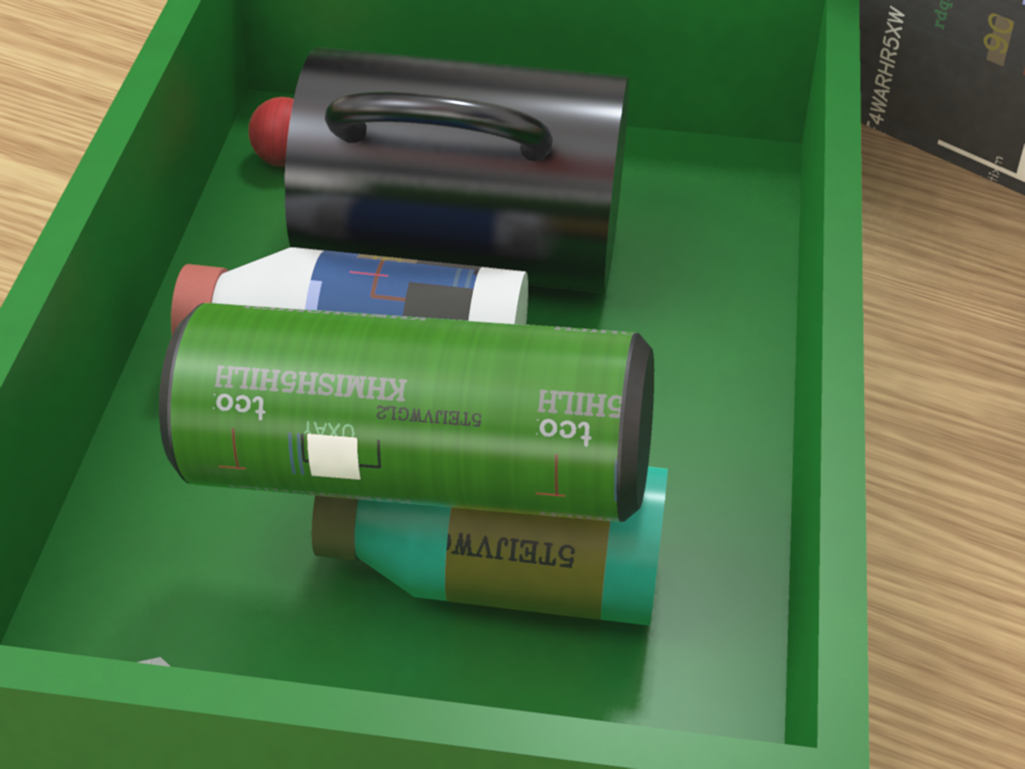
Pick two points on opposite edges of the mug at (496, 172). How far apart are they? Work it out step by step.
Actual size ≈ 11.6 cm
Opposite edges: (286, 151), (620, 185)
Size in the image = √((620 - 286)² + (185 - 151)²) = 336 px
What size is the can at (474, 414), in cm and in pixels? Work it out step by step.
Actual size ≈ 13.6 cm
Opposite edges: (159, 388), (651, 429)
Size in the image = √((651 - 159)² + (429 - 388)²) = 494 px
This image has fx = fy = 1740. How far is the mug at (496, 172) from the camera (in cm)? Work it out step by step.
Depth = focal length × actual size / size in the image = 1740 × 11.6 / 336 = 60.1 cm
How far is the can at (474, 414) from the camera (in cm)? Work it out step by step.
Depth = focal length × actual size / size in the image = 1740 × 13.6 / 494 = 47.9 cm
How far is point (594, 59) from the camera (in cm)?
71.1
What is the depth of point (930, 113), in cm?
71.4
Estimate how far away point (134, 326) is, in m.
0.622
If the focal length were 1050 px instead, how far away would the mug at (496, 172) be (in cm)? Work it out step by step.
Depth = focal length × actual size / size in the image = 1050 × 11.6 / 336 = 36.2 cm
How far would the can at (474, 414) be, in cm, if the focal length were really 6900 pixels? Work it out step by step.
Depth = focal length × actual size / size in the image = 6900 × 13.6 / 494 = 190.0 cm
